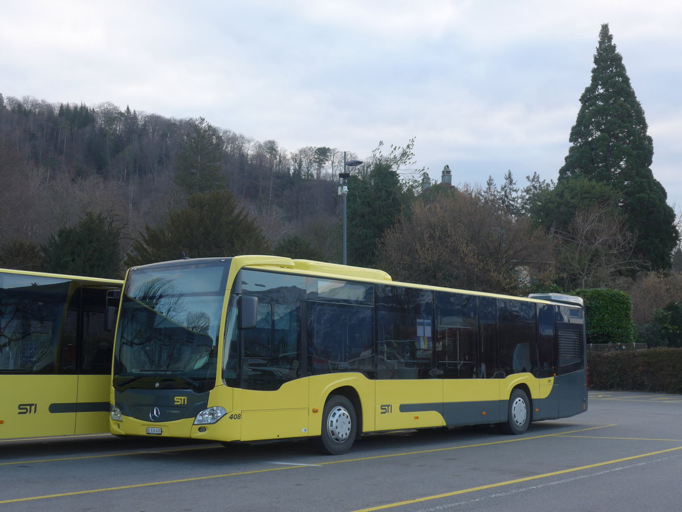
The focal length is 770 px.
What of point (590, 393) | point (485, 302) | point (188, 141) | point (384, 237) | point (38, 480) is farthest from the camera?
point (188, 141)

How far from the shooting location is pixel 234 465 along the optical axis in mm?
11016

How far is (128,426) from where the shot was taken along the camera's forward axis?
36.6 feet

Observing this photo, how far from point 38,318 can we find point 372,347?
526cm

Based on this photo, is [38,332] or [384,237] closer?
[38,332]

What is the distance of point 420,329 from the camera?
1398 cm

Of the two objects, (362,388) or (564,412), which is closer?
(362,388)

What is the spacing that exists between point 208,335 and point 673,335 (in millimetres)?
34615

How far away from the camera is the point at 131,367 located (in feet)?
37.2

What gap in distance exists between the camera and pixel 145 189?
3137 inches

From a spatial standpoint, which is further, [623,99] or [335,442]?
[623,99]

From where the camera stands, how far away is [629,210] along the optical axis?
60.2 metres

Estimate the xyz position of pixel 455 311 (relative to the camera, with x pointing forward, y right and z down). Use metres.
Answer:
(14.91, 2.21, 1.07)

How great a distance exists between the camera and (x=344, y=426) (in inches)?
479

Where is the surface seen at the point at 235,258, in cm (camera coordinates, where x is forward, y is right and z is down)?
(1095, -150, 4)

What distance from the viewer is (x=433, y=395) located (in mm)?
13969

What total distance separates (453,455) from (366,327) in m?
2.48

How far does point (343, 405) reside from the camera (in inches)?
480

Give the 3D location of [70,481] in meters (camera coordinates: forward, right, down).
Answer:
(9.23, -3.24, 2.69)

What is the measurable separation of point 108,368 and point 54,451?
1.61 meters

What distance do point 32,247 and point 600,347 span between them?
1107 inches

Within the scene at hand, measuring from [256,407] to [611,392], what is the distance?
88.5 ft

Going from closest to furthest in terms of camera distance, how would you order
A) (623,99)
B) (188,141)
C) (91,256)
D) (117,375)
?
(117,375)
(91,256)
(623,99)
(188,141)
